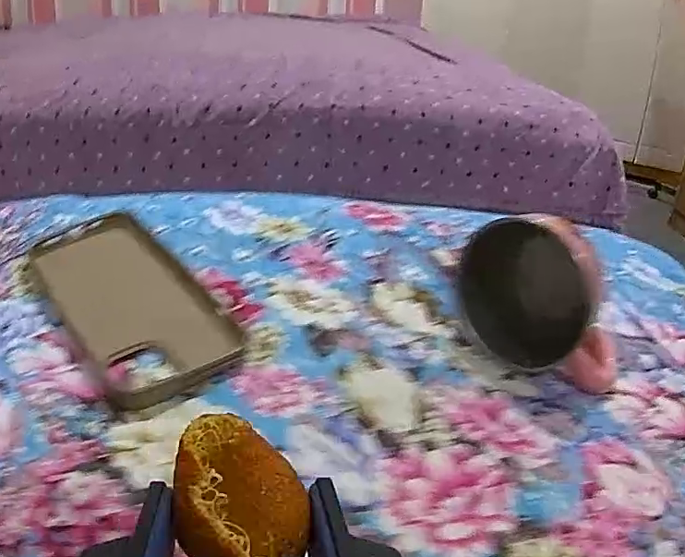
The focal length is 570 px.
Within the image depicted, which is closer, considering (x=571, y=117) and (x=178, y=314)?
(x=178, y=314)

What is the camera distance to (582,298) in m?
0.264

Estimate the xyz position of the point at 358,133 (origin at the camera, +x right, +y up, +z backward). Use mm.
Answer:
(32, 239, -926)

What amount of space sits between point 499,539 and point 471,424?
0.061m

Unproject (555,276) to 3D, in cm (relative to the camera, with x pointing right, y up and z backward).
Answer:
(10.7, 0.4, -27.2)

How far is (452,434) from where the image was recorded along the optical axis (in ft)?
0.801

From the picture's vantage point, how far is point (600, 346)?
30.1cm

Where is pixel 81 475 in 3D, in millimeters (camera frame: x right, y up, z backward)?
(-101, -76, -197)

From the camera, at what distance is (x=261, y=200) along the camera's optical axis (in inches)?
15.30

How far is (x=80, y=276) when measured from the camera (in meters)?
0.301

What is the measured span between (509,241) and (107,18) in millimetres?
2490

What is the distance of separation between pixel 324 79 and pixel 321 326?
776 mm

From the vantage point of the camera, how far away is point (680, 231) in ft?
6.923

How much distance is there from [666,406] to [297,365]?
0.204 m

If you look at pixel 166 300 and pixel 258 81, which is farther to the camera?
pixel 258 81

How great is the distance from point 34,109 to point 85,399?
77.8 centimetres

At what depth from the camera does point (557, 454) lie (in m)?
0.240

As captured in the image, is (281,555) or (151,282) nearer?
(281,555)

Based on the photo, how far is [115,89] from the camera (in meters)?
0.877

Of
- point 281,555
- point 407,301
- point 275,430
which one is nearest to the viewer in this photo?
point 281,555

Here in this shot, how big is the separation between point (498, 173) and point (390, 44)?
710 mm

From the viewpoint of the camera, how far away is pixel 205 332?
28.0 cm

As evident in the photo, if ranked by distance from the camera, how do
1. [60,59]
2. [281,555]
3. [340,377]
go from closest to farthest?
[281,555]
[340,377]
[60,59]
